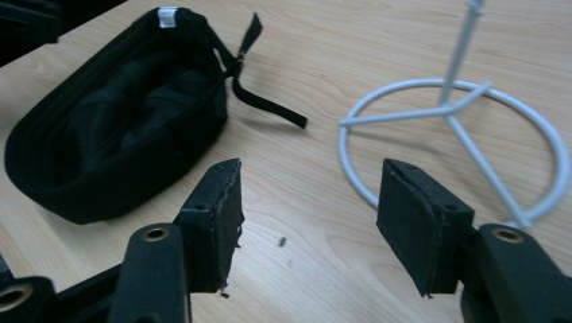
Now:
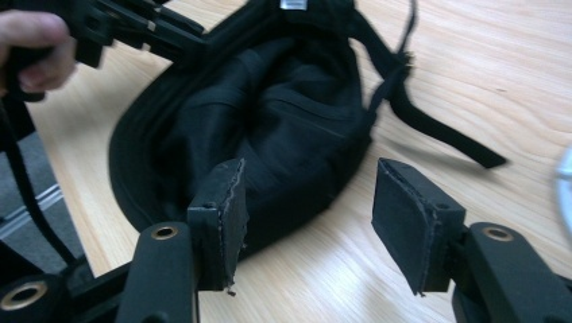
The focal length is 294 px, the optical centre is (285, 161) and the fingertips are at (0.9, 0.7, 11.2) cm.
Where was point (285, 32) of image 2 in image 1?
[169, 46]
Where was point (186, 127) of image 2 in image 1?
[76, 123]
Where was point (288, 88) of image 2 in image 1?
[166, 88]
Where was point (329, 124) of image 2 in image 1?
[195, 111]
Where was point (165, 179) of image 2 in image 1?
[61, 167]
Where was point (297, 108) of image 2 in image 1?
[170, 101]
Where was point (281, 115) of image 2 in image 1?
[155, 107]
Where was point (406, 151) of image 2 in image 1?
[252, 124]
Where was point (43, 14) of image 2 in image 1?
out of view
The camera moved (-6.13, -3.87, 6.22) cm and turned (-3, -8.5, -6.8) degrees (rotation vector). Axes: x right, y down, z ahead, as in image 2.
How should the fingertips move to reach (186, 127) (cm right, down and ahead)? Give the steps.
Match in image 1: (76, 123)
Lens distortion: small
Corrected for the turn = (76, 123) rotated by (3, 8.5, 6.8) degrees = (140, 91)
Parallax in x = 140 - 186 = -46 px
Pixels from centre = 140 - 285 = -145 px
Depth = (focal length · move right - pixels from centre · move ahead) / parallax = (294 · (-6.13) - (-145) · 6.22) / (-46) = (-1802.22 - (-901.9)) / (-46) = -900.32 / (-46) = 19.6 cm
Right of the camera = (x - centre x) · depth / focal length = (186 - 285) · 19.6 / 294 = -6.6 cm
Down from the camera = (y - centre y) · depth / focal length = (127 - 161) · 19.6 / 294 = -2.3 cm
From the fingertips = (right, down, depth) - fingertips = (-6.6, -2.3, 19.6) - (0.9, 0.7, 11.2) = (-7.5, -3.0, 8.4) cm
Between the fingers? no
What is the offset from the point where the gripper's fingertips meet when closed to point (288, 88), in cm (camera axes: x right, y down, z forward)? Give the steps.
Match in image 1: (166, 88)
Lens distortion: small
Corrected for the turn = (166, 88) rotated by (3, 8.5, 6.8) degrees = (223, 64)
Parallax in x = 223 - 288 = -65 px
Pixels from centre = 223 - 285 = -62 px
Depth = (focal length · move right - pixels from centre · move ahead) / parallax = (294 · (-6.13) - (-62) · 6.22) / (-65) = (-1802.22 - (-385.64)) / (-65) = -1416.58 / (-65) = 21.8 cm
Right of the camera = (x - centre x) · depth / focal length = (288 - 285) · 21.8 / 294 = 0.2 cm
Down from the camera = (y - centre y) · depth / focal length = (88 - 161) · 21.8 / 294 = -5.4 cm
From the fingertips = (right, down, depth) - fingertips = (0.2, -5.4, 21.8) - (0.9, 0.7, 11.2) = (-0.7, -6.1, 10.6) cm
Between the fingers? no
